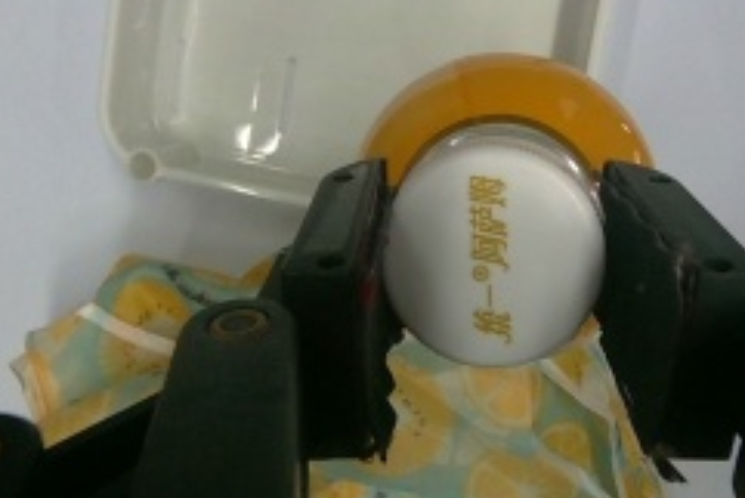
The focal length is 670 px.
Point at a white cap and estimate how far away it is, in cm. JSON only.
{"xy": [493, 258], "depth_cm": 9.3}
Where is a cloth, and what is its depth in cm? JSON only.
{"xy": [511, 480], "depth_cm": 26.5}
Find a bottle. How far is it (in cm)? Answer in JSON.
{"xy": [499, 134], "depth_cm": 9.6}
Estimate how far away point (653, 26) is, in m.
0.297
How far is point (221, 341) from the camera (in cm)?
7.1
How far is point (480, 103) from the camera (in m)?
0.115
